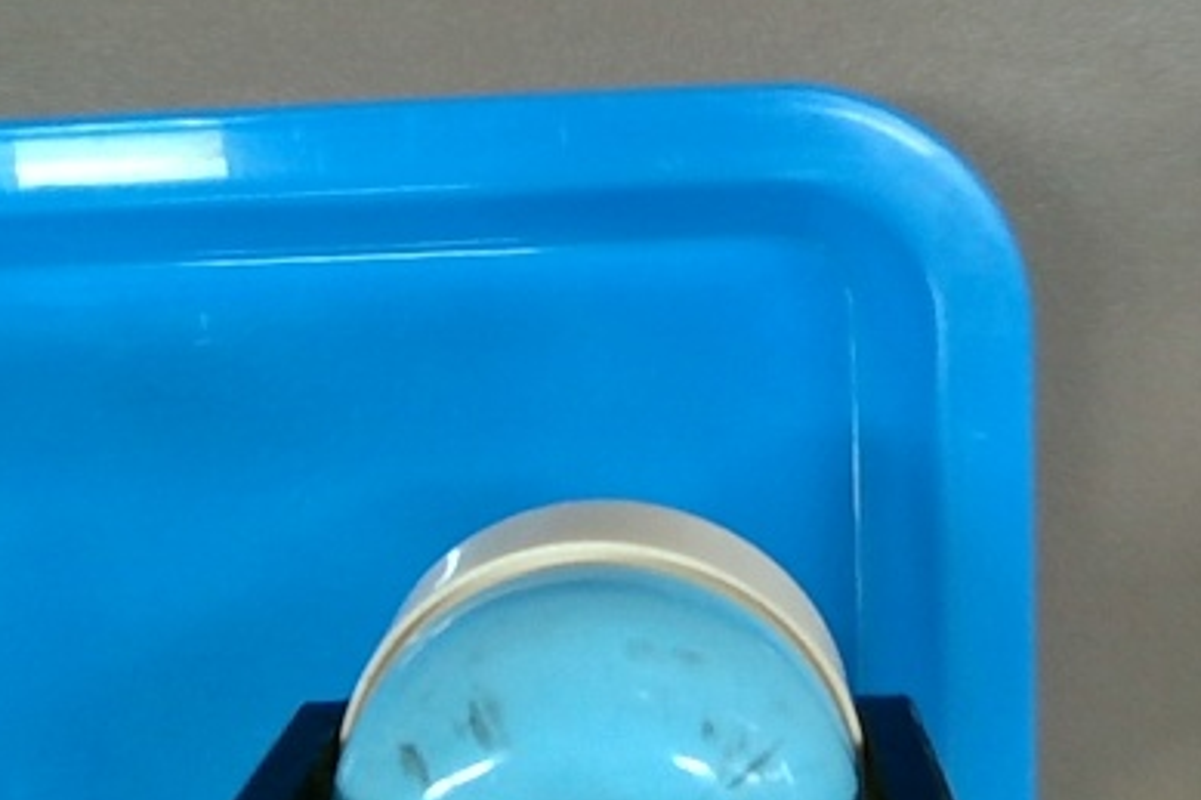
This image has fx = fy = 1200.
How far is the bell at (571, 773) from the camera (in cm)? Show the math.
Real size: about 5.4 cm
Edges: (338, 773), (862, 773)
Apparent size = 862 - 338 = 524 px
Distance = focal length * real size / apparent size = 1200 * 5.4 / 524 = 12.4 cm
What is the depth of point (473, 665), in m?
0.117
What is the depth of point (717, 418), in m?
0.208
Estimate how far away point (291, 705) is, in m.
0.219
